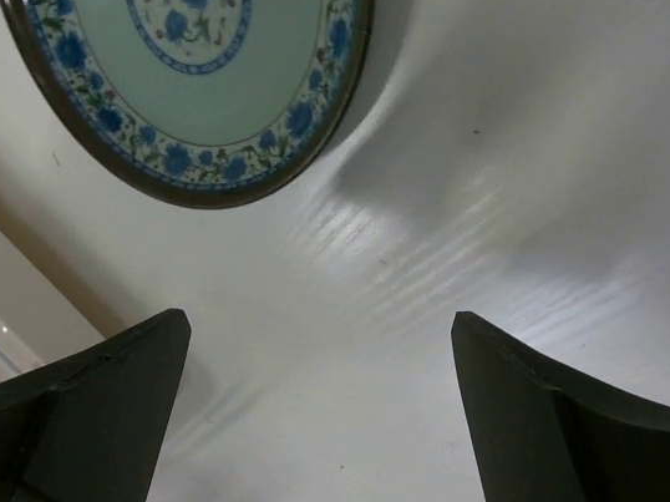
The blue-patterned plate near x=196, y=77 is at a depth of 17.8 centimeters.
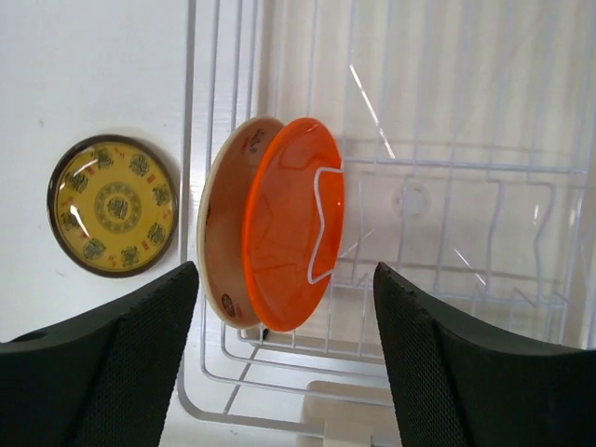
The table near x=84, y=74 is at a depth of 38.6 centimeters.
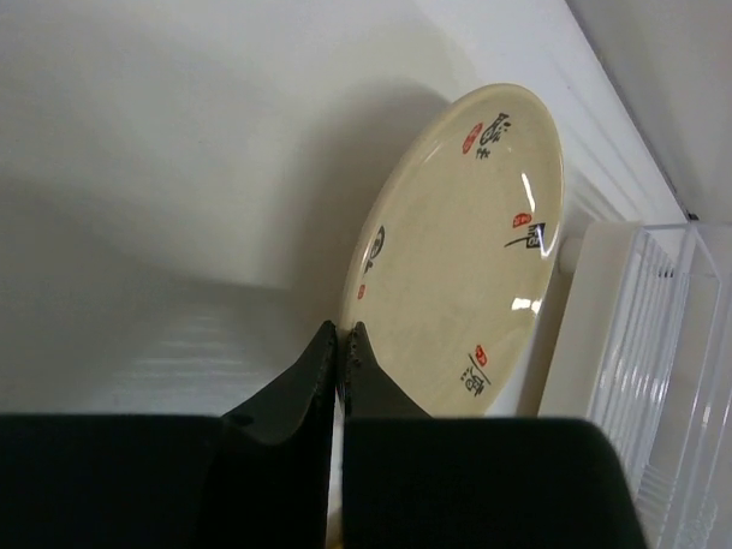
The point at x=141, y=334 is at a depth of 12.7 centimeters.
